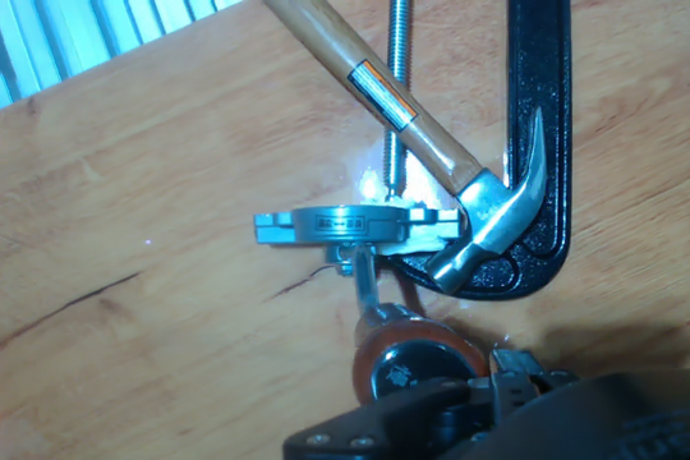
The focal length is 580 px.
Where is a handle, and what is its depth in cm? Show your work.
Location: (313, 21)
Edge pixels: (359, 99), (389, 70)
Apparent size = √((389 − 359)² + (99 − 70)²) = 42 px
True size ≈ 3.0 cm
Depth = focal length × true size / apparent size = 580 × 3.0 / 42 = 41.4 cm
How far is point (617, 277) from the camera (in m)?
0.434
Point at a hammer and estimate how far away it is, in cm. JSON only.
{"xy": [501, 210], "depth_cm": 39.6}
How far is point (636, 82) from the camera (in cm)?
43.6
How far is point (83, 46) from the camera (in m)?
0.467
